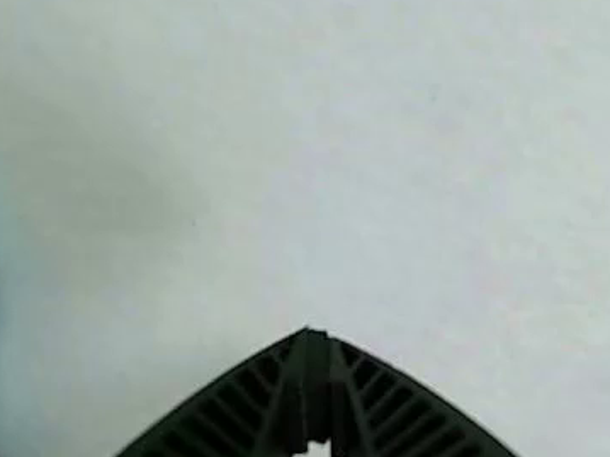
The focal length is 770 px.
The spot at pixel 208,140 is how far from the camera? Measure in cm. 15.9 centimeters or so.
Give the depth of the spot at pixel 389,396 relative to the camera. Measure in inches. The spot at pixel 389,396 sits about 4.3 inches away.
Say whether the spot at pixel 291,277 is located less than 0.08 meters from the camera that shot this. no
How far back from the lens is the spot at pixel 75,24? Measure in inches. Somewhere near 6.0 inches.
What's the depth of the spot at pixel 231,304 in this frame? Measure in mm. I'd say 172 millimeters.
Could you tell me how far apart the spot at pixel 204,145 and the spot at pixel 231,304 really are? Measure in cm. Estimated: 3.7 centimeters.
